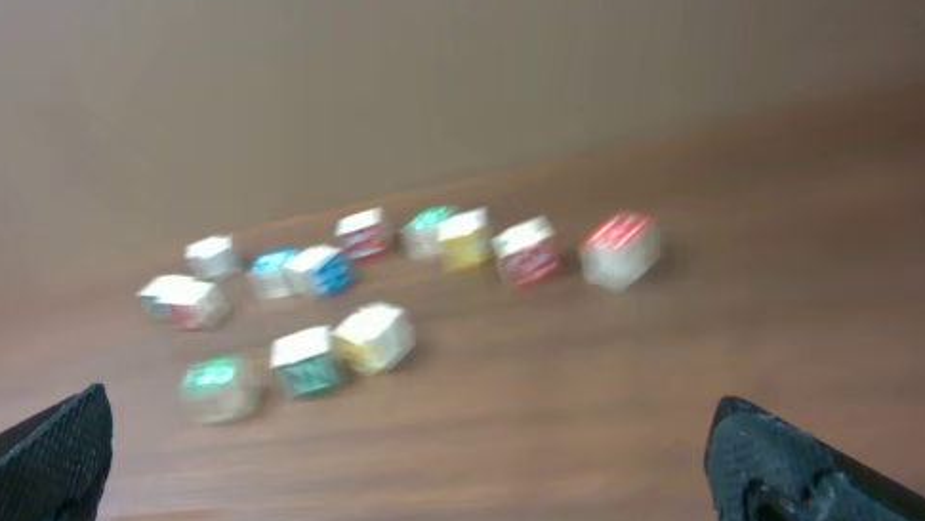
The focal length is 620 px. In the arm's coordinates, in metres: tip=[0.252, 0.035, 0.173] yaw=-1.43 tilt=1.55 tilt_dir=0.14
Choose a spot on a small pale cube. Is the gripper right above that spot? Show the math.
Small pale cube: pixel (620, 249)
Where the gripper would land: below the image
Gap right in the image ~ 0.086 m
Gap up in the image ~ 0.270 m
Image right, in the arm's axes = (cos(yaw), sin(yaw)) = (cos(-1.43), sin(-1.43)) = (0.140, -0.990)
Image up, in the arm's axes = (-sin(yaw), cos(yaw)) = (0.990, 0.140)
Move = gap right * image right + gap up * image up = 0.086 * (0.140, -0.990) + 0.270 * (0.990, 0.140) = (0.279, -0.047) m
Target = tip + move = (0.252, 0.035) + (0.279, -0.047) = (0.531, -0.012) m
Distance to move = sqrt(0.279**2 + (-0.047)**2) = 0.283 m
Lined up (within 0.02 m)? 0.283 >= 0.02, so no
